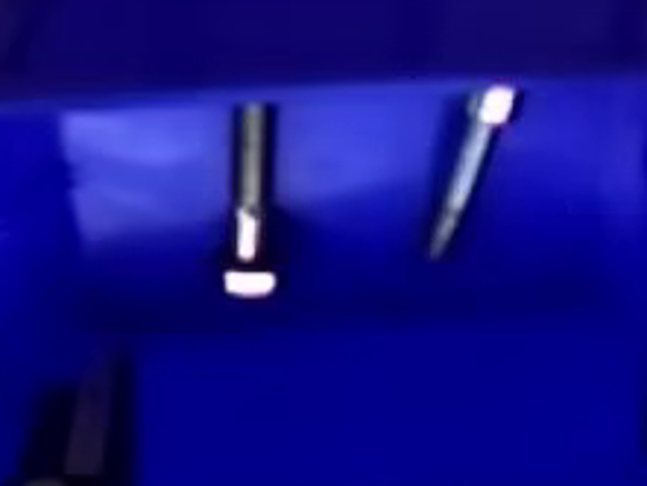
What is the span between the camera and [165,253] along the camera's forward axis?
259mm

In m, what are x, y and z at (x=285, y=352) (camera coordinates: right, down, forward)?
(-0.009, 0.025, 0.259)

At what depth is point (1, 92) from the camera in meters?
0.17

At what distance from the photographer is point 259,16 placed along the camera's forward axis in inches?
7.85

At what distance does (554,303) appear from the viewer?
27.3 centimetres

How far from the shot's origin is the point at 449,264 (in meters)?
0.27

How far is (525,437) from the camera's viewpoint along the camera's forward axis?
23.7cm

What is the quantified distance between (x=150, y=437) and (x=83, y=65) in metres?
0.09

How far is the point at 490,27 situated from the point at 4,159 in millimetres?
103

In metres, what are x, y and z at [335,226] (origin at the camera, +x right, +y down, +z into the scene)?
(0.003, -0.004, 0.259)

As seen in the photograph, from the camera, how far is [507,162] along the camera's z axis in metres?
0.26

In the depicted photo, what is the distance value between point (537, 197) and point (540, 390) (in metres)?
0.04

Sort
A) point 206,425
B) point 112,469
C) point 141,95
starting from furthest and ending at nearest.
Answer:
point 206,425
point 141,95
point 112,469

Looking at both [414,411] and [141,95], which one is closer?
[141,95]

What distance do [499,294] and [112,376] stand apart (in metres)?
0.14

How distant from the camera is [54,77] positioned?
0.17 meters

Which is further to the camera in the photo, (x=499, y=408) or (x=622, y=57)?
(x=499, y=408)
